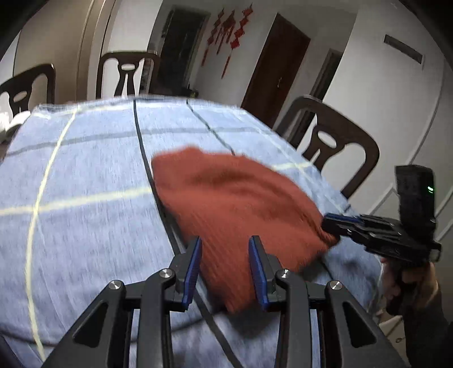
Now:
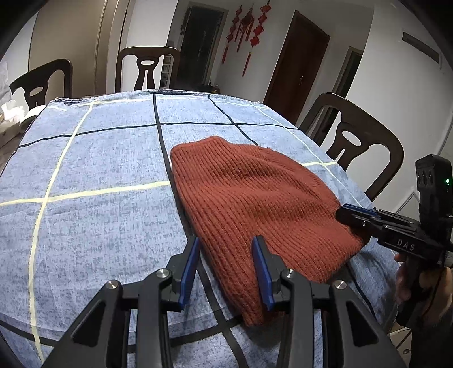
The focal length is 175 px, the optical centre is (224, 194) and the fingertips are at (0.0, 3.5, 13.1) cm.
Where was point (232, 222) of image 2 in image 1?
[213, 224]
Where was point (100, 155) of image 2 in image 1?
[86, 165]
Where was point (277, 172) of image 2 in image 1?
[251, 177]
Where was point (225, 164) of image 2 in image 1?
[202, 171]
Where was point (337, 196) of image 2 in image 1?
[311, 197]
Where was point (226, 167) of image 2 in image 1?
[203, 173]
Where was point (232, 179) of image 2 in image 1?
[209, 185]
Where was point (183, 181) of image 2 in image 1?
[164, 188]
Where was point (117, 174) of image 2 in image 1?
[103, 183]
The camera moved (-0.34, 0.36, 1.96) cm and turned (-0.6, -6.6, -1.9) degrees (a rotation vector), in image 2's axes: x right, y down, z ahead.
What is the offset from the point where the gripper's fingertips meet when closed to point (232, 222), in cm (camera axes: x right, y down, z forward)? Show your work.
Match in image 1: (213, 224)
Lens distortion: small
With the camera's turn undone = (213, 224) rotated by (0.6, 6.6, 1.9) degrees = (232, 222)
Shift in x = 232 - 232 = 0 px, too small to triangulate
Estimated depth: about 13.8 cm
Right of the camera = (x - centre x) * depth / focal length = (232 - 224) * 13.8 / 175 = 0.6 cm
Down from the camera = (y - centre y) * depth / focal length = (222 - 194) * 13.8 / 175 = 2.2 cm
Offset = (right, down, depth) - fingertips = (0.6, 2.2, 13.8) - (0.0, 3.5, 13.1) = (0.6, -1.3, 0.7) cm
Between the fingers? maybe
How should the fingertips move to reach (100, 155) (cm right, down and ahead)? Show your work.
Match in image 1: (86, 165)
Lens distortion: too large to triangulate
Estimated depth: about 20.1 cm
Right of the camera: about -17.8 cm
Down from the camera: about -5.6 cm
Offset = (right, down, depth) - fingertips = (-17.8, -5.6, 20.1) - (0.0, 3.5, 13.1) = (-17.8, -9.1, 7.0) cm
Between the fingers? no
